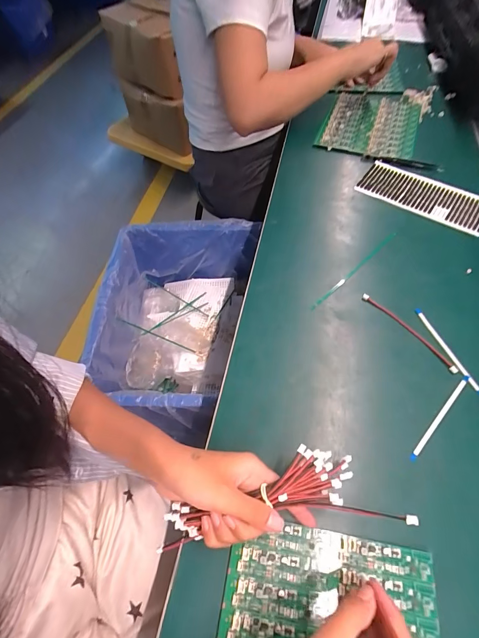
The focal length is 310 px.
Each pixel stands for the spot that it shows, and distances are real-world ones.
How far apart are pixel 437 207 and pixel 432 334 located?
22.9cm

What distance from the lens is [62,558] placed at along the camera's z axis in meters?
0.341

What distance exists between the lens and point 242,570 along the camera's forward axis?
0.263 m

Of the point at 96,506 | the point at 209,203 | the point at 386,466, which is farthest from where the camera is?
the point at 209,203

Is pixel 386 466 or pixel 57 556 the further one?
pixel 57 556

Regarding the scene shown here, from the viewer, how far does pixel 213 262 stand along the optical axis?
758 mm

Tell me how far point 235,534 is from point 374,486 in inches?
5.51

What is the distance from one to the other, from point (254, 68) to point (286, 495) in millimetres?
657

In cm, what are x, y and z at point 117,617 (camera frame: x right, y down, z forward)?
(-14.0, 34.4, 35.8)

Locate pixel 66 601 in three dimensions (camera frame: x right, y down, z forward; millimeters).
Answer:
(-183, 299, 329)

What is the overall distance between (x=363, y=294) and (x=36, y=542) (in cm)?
46.4

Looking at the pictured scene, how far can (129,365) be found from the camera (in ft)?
2.217

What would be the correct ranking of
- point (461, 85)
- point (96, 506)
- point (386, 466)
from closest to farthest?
point (386, 466)
point (96, 506)
point (461, 85)

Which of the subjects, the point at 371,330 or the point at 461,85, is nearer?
the point at 371,330

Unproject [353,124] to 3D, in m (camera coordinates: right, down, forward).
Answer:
(0.216, -0.367, 0.587)

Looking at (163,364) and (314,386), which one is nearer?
(314,386)

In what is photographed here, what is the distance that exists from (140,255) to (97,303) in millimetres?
197

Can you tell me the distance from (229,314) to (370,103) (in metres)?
0.525

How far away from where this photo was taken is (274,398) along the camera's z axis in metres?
0.344

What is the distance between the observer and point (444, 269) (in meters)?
0.411

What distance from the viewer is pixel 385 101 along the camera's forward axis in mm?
620

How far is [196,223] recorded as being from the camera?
0.674 m

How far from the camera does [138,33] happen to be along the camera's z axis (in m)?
1.228
